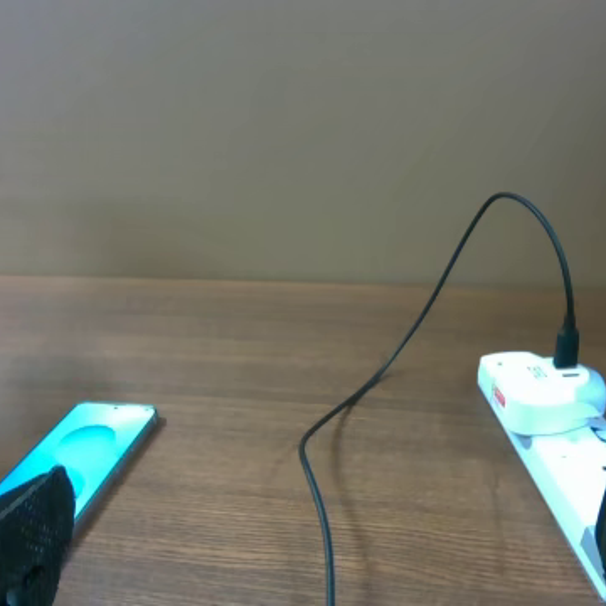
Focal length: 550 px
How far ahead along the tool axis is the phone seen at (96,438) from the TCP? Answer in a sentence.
The gripper's remaining advance to be level with the phone seen at (96,438) is 9.3 inches.
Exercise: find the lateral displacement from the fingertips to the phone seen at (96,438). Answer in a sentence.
Lining my fingers up with the phone seen at (96,438) takes a sideways move of 6.7 inches left.
